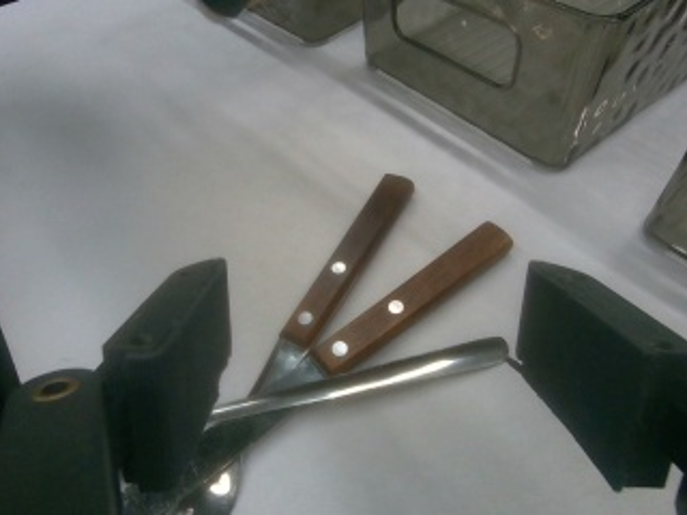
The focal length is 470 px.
The depth gap between pixel [574, 295] and the farther pixel [329, 312] is 10cm.
The actual distance between the steel spoon located at [361, 380] and pixel [82, 33] is close to 37cm.
The steel spoon located at [361, 380] has a depth from the camera of 17cm.
Along the camera's viewing axis, pixel [557, 327] is 9cm out.
